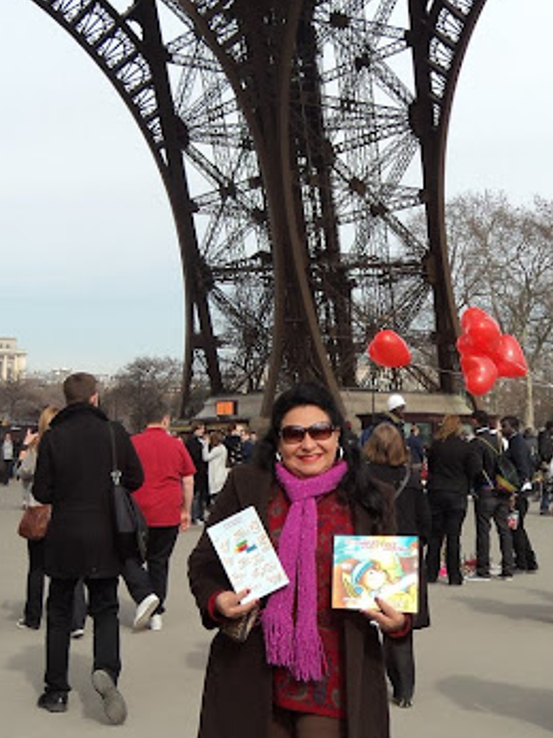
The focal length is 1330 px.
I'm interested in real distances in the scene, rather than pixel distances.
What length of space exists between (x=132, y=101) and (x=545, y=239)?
93.8 feet

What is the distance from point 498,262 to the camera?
175ft

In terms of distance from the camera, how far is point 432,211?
27895 mm

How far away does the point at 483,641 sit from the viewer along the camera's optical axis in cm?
867

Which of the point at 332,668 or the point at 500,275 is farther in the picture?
the point at 500,275

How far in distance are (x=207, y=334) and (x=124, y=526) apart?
24512mm

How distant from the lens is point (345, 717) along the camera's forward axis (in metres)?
3.36

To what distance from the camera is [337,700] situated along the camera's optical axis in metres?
3.38

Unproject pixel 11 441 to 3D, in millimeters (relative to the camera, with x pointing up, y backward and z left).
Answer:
(-1881, -35363, 6978)

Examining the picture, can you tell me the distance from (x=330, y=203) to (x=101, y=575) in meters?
21.6

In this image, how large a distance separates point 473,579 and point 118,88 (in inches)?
731

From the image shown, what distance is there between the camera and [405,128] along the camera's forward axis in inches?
1078

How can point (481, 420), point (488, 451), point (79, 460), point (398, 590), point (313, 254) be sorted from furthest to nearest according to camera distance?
1. point (313, 254)
2. point (481, 420)
3. point (488, 451)
4. point (79, 460)
5. point (398, 590)

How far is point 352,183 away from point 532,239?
2731cm

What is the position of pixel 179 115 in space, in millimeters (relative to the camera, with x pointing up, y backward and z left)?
(5599, -29118, 2140)

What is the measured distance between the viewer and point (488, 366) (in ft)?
64.3

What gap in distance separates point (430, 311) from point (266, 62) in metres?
8.25

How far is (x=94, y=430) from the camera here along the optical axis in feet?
22.3

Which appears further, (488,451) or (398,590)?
(488,451)

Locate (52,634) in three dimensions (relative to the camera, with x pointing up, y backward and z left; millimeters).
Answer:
(-1303, -6685, 1106)

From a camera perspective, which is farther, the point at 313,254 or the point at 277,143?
the point at 313,254

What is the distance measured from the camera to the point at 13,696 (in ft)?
22.9

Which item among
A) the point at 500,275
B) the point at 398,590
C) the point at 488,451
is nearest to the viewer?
the point at 398,590
